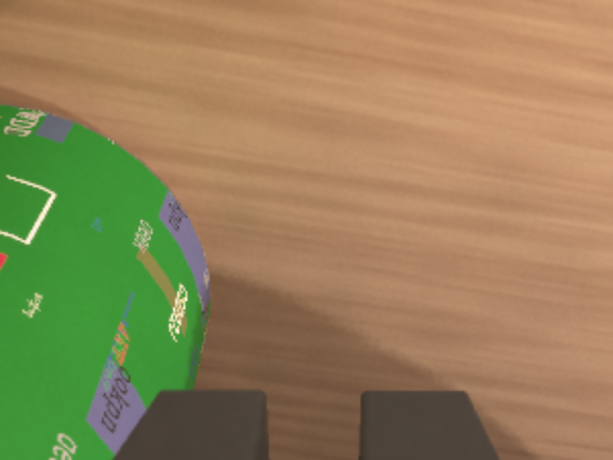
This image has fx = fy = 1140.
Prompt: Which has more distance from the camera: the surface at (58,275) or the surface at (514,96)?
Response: surface at (514,96)

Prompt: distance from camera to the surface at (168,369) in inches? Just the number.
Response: 6.3

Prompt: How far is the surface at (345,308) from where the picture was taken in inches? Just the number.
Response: 7.9

